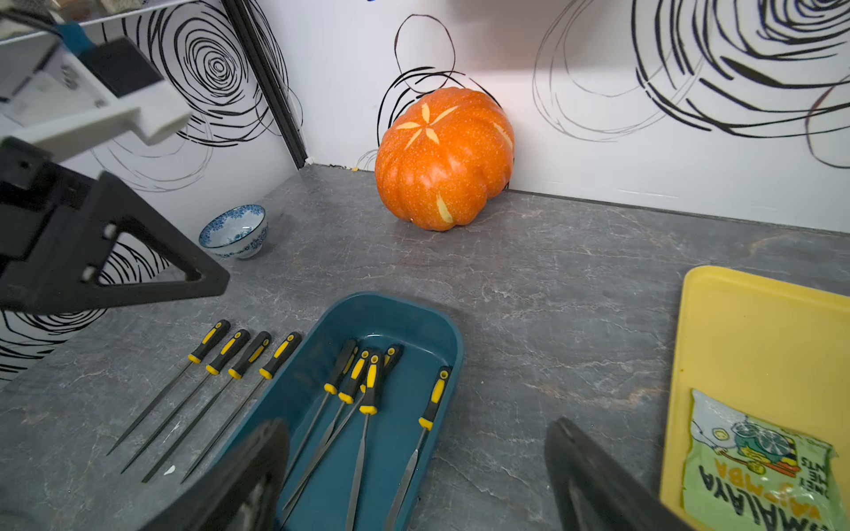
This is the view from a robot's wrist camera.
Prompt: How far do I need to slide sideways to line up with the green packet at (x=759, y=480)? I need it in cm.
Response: Right: 25.8 cm

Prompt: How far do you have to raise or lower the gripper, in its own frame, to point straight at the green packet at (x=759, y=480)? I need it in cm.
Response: Down: 14.8 cm

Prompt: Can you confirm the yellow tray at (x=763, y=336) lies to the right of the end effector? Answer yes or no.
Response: Yes

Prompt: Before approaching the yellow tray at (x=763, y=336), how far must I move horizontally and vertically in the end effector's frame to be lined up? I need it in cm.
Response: Right: 34.4 cm / down: 10.4 cm

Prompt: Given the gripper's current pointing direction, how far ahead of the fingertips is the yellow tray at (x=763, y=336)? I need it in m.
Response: 0.175 m

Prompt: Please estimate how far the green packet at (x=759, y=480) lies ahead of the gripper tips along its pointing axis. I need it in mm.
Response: 72 mm

